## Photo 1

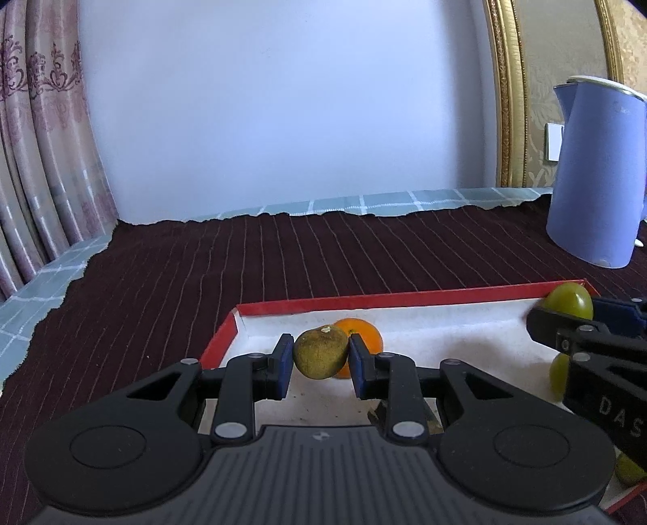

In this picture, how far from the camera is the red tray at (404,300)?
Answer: About 21.9 centimetres.
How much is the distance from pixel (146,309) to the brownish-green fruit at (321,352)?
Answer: 26.1 centimetres or so.
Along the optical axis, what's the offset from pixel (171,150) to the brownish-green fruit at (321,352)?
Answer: -63.0 centimetres, approximately.
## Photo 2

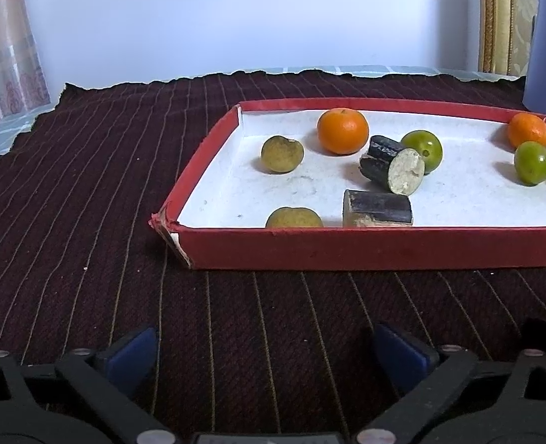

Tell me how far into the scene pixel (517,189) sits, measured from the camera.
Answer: About 23.8 centimetres from the camera.
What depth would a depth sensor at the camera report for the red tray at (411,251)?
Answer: Approximately 17.0 centimetres.
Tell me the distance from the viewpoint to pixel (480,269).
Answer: Its depth is about 17.9 centimetres.
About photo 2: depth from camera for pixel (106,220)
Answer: It's 24.7 centimetres away.
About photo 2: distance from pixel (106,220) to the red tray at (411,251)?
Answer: ~20.0 centimetres
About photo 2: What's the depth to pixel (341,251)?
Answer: Close to 17.5 centimetres.
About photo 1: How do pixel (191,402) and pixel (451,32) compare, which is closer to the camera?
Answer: Pixel (191,402) is nearer.
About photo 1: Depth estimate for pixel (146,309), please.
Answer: About 30.3 centimetres.
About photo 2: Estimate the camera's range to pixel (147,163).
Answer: That's 31.9 centimetres.
